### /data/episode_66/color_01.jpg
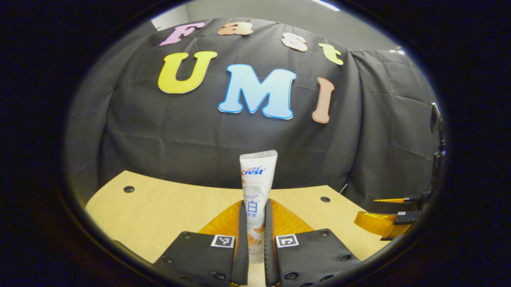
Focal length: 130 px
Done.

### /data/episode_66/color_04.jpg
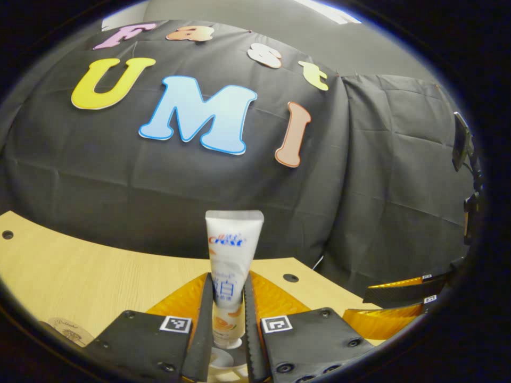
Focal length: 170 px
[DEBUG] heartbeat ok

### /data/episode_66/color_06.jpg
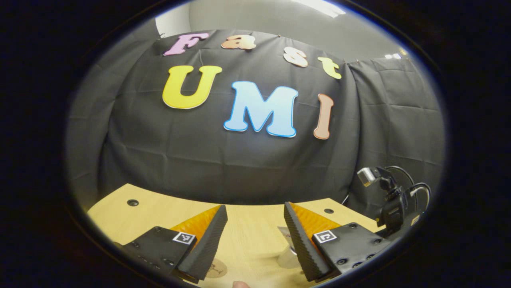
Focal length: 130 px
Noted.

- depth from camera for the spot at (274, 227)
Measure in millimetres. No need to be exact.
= 406
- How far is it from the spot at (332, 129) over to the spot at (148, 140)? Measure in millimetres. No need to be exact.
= 1221
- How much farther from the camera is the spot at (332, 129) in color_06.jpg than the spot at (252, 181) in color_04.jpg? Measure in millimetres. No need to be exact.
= 110
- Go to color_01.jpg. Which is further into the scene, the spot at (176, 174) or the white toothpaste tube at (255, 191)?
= spot at (176, 174)
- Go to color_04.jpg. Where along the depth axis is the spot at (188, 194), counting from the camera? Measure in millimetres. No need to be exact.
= 577
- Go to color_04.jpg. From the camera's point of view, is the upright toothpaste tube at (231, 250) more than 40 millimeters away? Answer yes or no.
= Yes.
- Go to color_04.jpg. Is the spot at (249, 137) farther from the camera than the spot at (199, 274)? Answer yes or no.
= Yes.
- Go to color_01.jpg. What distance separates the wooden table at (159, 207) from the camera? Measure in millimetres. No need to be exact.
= 316
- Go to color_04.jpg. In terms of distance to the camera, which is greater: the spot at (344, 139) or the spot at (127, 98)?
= spot at (344, 139)
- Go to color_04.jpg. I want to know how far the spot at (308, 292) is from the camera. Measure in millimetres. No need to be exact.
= 411
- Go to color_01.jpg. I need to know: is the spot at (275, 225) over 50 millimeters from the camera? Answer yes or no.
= Yes.
